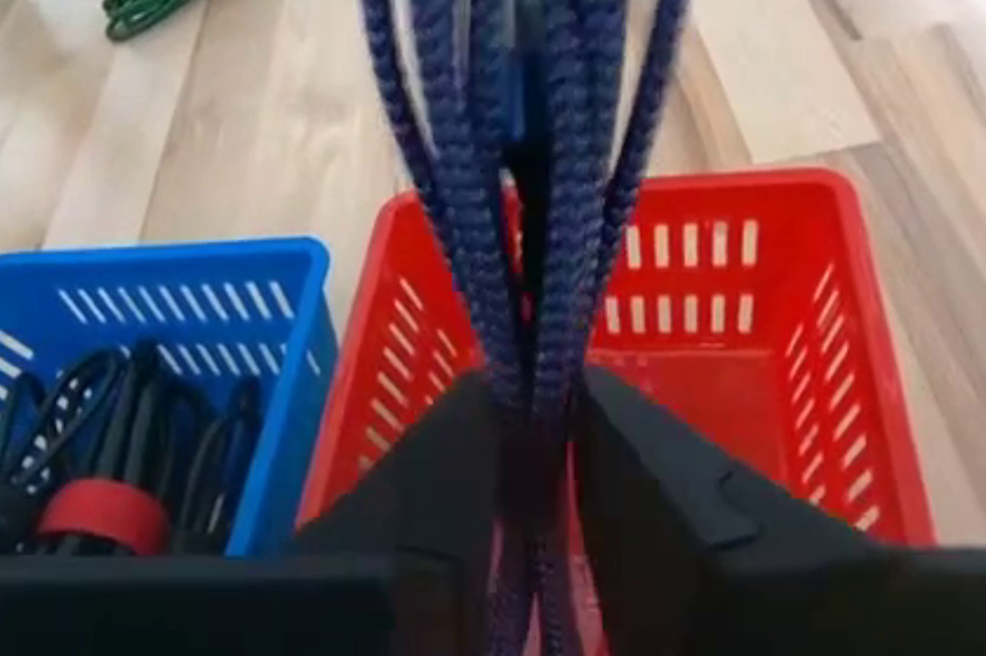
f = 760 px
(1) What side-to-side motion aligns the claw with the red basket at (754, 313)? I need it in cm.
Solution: 6.6 cm right
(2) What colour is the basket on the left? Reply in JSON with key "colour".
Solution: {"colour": "blue"}
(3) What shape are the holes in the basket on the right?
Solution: They are narrow rectangular slots.
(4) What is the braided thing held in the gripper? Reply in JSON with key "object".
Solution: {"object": "bundle of cord"}
